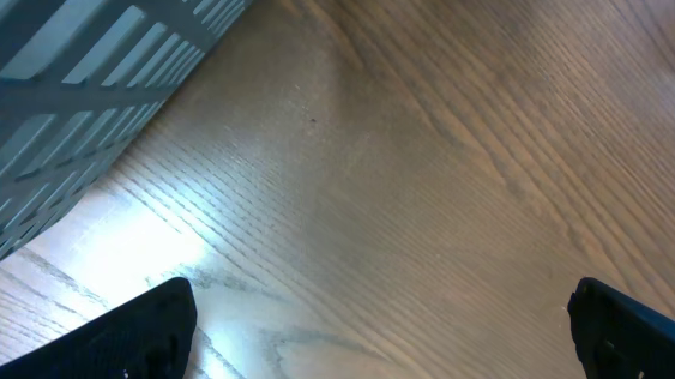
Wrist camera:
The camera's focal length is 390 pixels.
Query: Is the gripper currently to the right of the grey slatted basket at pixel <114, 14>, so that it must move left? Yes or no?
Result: yes
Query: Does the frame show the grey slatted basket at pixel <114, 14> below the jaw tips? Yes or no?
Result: no
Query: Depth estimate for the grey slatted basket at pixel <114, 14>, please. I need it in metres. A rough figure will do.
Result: 0.11 m
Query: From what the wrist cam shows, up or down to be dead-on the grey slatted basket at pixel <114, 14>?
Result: up
